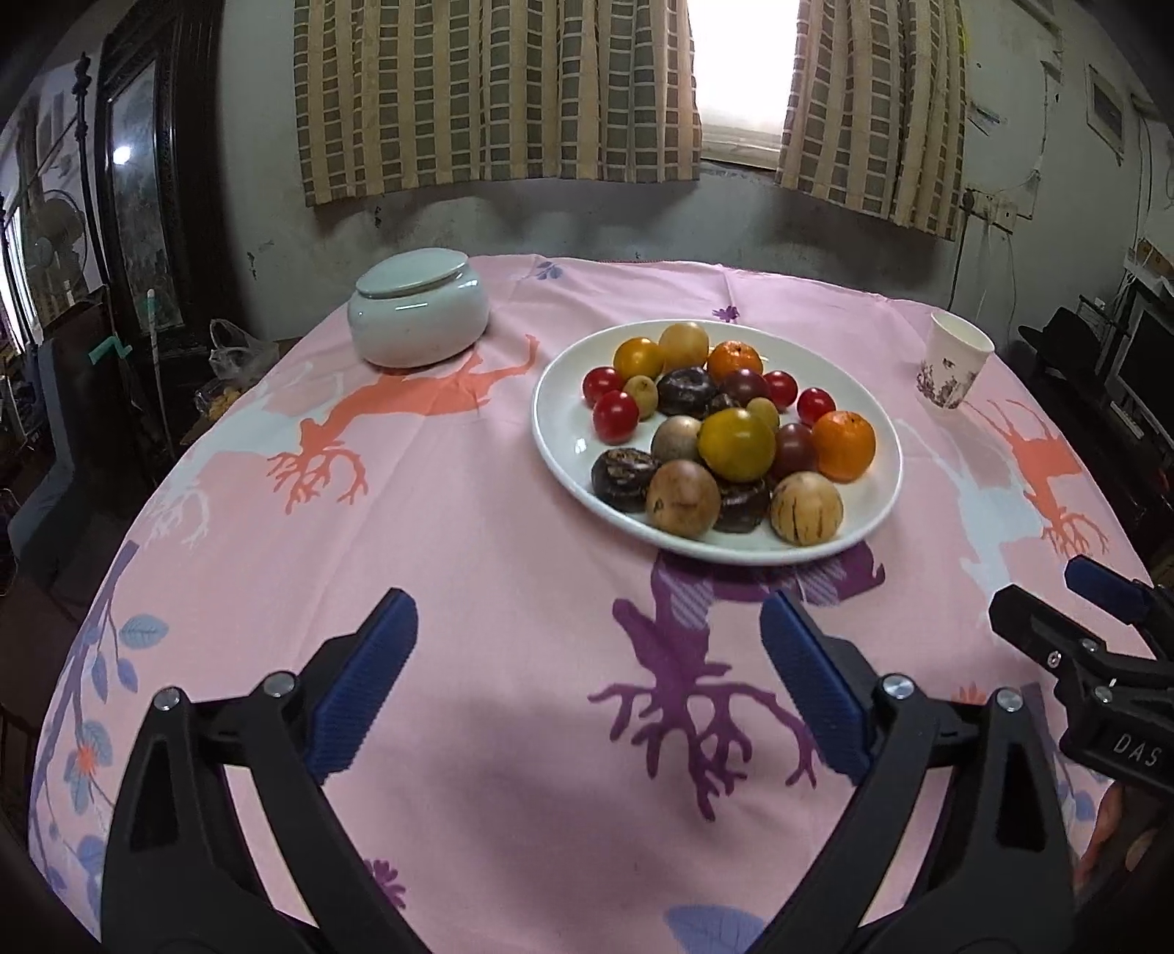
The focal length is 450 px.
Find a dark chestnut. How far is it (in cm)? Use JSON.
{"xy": [687, 389], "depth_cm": 30.5}
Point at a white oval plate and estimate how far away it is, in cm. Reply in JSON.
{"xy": [560, 415], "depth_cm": 30.2}
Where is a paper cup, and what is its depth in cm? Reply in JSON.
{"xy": [960, 349], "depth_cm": 28.3}
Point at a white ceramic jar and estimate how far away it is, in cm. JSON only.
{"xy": [417, 310], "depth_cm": 34.6}
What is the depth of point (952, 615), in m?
0.191
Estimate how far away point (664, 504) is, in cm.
21.4
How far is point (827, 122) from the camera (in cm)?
60.4
